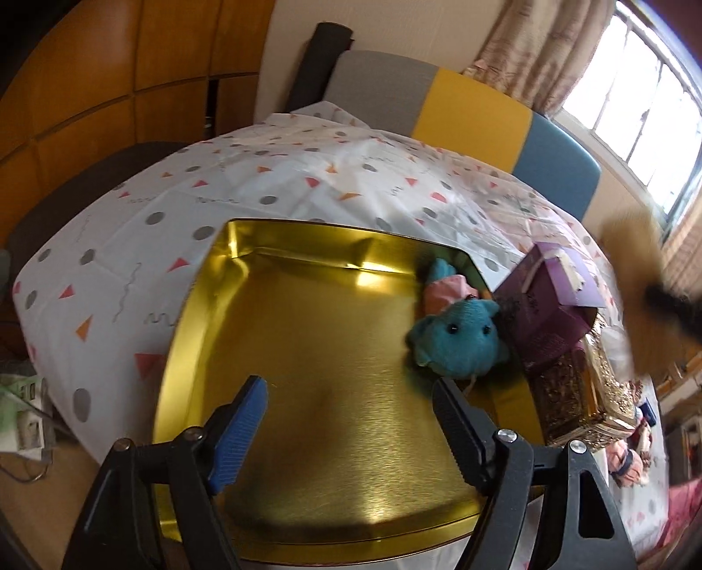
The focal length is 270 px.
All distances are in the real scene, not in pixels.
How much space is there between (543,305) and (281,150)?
524 millimetres

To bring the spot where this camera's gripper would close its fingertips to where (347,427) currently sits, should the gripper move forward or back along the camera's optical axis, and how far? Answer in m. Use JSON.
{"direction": "forward", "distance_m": 0.061}

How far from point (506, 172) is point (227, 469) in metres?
1.048

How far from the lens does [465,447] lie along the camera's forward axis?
2.98 inches

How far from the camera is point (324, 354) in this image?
22.9 cm

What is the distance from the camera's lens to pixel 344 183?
424 millimetres

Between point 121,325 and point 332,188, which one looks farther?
point 332,188

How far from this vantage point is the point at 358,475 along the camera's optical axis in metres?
0.167

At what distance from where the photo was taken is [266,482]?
15.1 centimetres

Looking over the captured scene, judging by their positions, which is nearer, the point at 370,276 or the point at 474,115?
the point at 370,276

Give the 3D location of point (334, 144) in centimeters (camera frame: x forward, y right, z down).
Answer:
(50.2, -3.0, -34.7)

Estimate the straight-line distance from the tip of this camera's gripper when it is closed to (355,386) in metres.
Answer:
0.090

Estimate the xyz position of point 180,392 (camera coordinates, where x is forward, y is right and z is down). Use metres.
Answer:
(0.157, -0.119, 0.061)

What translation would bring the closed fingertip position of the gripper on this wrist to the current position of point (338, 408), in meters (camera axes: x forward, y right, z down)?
(0.069, -0.007, 0.045)

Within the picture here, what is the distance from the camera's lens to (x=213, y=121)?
0.889m

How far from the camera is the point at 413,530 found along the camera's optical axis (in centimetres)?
14.3

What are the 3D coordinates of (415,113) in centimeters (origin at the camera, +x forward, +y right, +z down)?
(74.5, 23.4, -67.5)

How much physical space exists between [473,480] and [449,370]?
146 millimetres

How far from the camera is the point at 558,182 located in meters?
0.688

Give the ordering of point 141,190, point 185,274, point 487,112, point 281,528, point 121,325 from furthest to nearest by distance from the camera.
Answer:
point 487,112 → point 141,190 → point 185,274 → point 121,325 → point 281,528

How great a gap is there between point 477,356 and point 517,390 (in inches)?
2.29

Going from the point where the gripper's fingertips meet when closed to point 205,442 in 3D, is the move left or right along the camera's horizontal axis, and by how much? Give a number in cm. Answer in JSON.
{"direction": "left", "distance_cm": 4.3}

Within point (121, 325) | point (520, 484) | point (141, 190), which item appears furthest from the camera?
point (141, 190)

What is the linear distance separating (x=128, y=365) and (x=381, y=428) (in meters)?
0.223

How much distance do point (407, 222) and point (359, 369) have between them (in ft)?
0.858

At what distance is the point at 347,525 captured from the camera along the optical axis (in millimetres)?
141

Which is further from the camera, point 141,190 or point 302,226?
point 141,190
